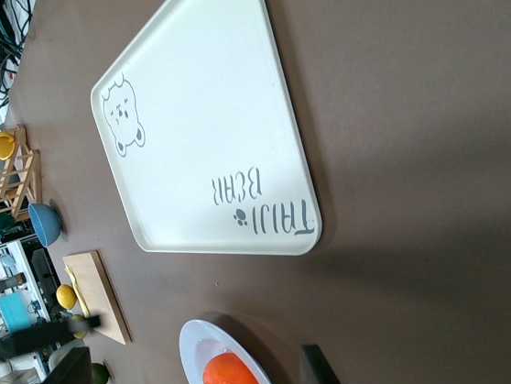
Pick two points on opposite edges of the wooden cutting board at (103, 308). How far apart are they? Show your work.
Actual size ≈ 25.0 cm
Endpoints: (79, 254), (120, 343)
Apparent size = √((120 − 79)² + (343 − 254)²) = 98 px
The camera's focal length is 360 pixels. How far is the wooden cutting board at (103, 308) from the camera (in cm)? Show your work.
Distance = focal length × actual size ÷ apparent size = 360 × 25.0 ÷ 98 = 91.8 cm
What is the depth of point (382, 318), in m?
0.284
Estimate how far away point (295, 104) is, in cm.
28.4
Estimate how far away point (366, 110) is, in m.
0.241
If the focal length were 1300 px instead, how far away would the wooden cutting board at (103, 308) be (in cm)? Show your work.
Distance = focal length × actual size ÷ apparent size = 1300 × 25.0 ÷ 98 = 331.6 cm
